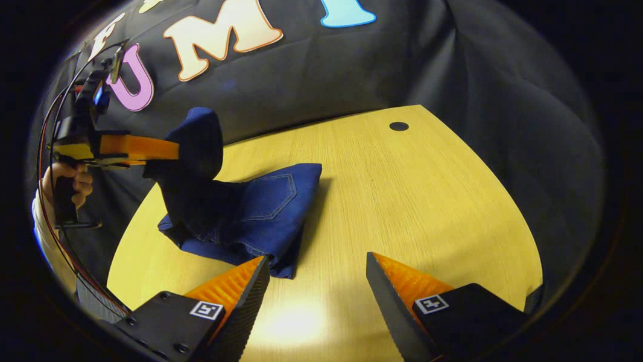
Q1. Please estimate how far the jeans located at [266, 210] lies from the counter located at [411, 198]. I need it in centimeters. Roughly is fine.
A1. 25 centimeters

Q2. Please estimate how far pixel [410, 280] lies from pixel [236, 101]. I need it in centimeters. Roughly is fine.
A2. 66 centimeters

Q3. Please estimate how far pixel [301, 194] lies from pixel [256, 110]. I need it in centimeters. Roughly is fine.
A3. 43 centimeters

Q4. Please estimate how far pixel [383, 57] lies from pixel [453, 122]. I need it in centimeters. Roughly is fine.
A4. 42 centimeters

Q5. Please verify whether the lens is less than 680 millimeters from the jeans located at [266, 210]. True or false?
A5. true

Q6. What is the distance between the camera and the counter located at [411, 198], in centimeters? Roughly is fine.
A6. 31 centimeters

